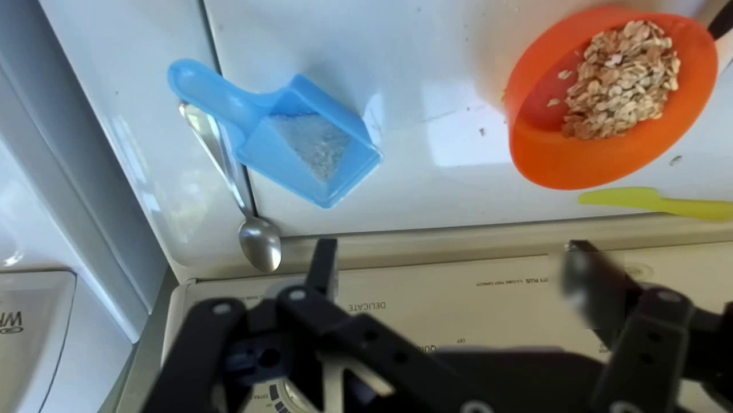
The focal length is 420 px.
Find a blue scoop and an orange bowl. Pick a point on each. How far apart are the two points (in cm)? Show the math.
Blue scoop: at (280, 163), depth ≈ 27.6 cm
Orange bowl: at (607, 163), depth ≈ 29.5 cm
Gap in the image plane ≈ 22.5 cm
Depth gap = 29.5 − 27.6 = 1.9 cm
Distance = √(gap in the image plane² + depth gap²) = √(22.5² + 1.9²) = 22.6 cm
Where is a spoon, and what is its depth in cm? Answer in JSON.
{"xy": [260, 244], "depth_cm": 35.8}
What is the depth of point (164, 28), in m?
0.246
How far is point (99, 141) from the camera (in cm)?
38.2
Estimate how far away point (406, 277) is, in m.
0.379
